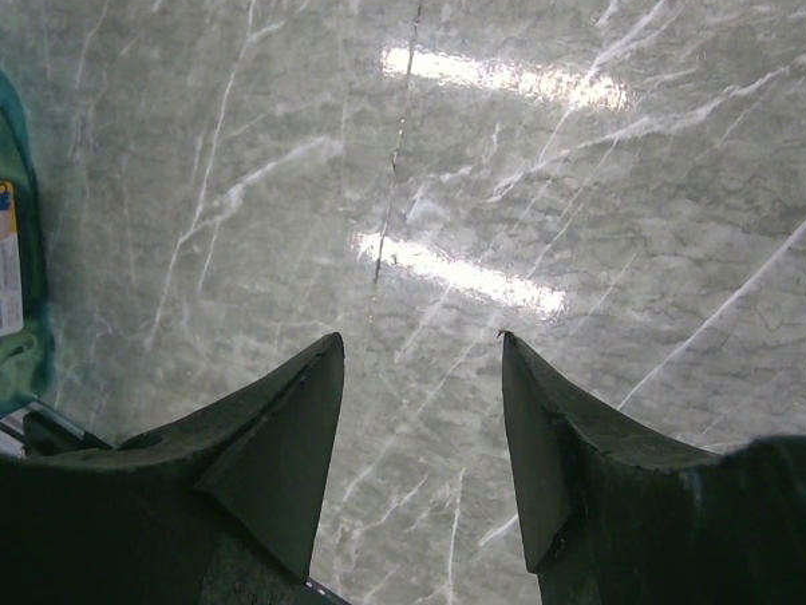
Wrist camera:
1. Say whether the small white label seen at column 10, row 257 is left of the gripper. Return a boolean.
True
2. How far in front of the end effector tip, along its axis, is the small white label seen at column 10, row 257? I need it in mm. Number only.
198
